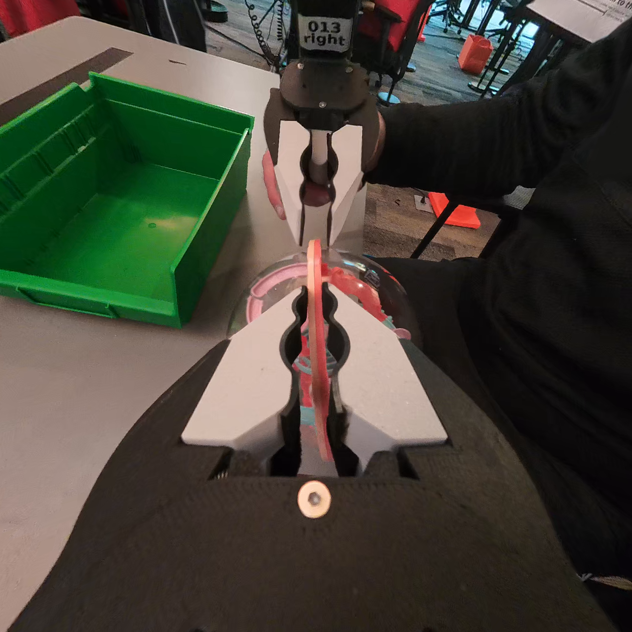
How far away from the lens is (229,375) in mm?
80

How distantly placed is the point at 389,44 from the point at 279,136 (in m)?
2.163

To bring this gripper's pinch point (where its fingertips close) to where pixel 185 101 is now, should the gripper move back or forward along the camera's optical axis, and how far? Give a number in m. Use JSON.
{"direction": "forward", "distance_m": 0.200}

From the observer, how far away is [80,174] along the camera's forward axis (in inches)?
13.37

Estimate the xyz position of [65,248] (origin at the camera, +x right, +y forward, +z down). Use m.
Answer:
(-0.299, 0.316, -0.081)

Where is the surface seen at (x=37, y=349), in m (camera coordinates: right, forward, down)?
(-0.271, 0.258, 0.032)

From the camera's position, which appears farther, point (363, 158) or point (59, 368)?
point (59, 368)

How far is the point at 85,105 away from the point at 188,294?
29.7 cm

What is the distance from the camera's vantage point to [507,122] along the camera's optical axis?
13.45 inches

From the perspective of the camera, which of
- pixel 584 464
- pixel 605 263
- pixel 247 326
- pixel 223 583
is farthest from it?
pixel 584 464

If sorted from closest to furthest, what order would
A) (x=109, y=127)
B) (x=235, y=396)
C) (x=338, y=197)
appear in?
(x=235, y=396), (x=338, y=197), (x=109, y=127)

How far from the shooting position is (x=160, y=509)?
0.157 feet

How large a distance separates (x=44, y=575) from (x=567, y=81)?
0.675 metres

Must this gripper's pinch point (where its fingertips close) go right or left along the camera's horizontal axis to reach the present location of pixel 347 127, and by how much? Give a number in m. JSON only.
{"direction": "right", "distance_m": 0.025}

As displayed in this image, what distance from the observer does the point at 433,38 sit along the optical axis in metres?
4.255

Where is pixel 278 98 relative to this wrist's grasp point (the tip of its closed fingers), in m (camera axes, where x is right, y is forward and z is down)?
(-0.031, 0.067, -0.163)

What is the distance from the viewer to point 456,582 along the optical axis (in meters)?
0.040

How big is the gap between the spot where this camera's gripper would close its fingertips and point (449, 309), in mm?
334

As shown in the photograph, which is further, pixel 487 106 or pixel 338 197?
pixel 487 106

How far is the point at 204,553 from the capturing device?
43 mm

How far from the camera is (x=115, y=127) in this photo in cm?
38.0

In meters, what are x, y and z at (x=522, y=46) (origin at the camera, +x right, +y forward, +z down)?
(3.197, 4.098, -4.164)

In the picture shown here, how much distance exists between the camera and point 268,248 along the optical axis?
1.246ft

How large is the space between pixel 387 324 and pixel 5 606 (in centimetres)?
31.4

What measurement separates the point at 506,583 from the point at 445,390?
4.1 centimetres

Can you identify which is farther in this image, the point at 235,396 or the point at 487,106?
the point at 487,106

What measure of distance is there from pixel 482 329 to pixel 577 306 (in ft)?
0.334
